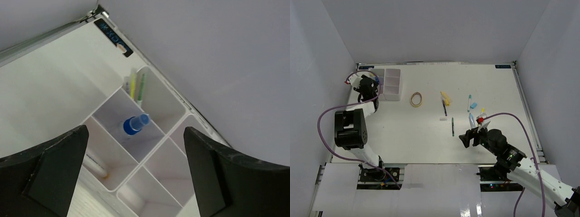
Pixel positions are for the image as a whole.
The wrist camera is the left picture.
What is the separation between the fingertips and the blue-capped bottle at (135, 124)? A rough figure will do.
8 cm
